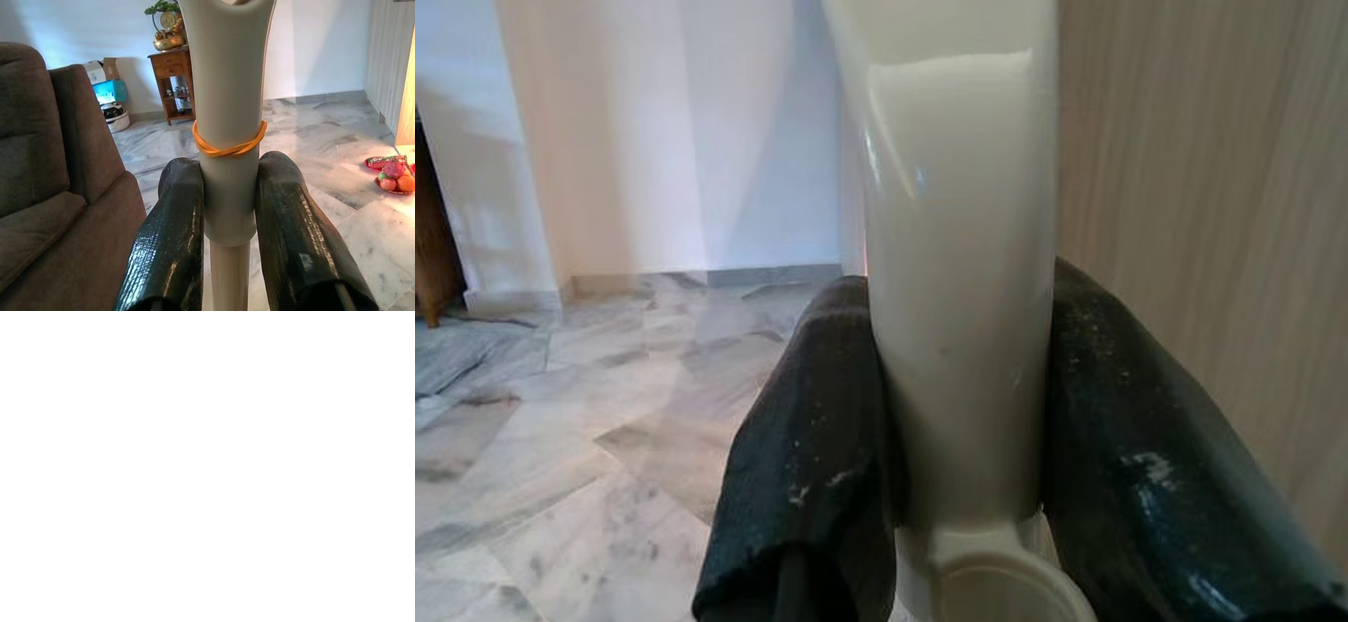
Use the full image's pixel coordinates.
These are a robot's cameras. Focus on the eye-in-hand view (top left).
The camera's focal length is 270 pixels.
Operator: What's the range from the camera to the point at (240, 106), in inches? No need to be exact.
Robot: It's roughly 3 inches from the lens.
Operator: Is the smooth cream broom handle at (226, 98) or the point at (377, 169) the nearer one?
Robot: The smooth cream broom handle at (226, 98) is in front.
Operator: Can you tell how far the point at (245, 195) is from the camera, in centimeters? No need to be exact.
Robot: I'd estimate 9 centimeters.
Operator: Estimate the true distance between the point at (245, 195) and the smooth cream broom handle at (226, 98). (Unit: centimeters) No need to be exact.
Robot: 3 centimeters
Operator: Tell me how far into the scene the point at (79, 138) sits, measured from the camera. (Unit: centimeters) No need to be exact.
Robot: The point at (79, 138) sits about 77 centimeters away.
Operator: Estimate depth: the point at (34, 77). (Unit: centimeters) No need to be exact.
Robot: 71 centimeters.
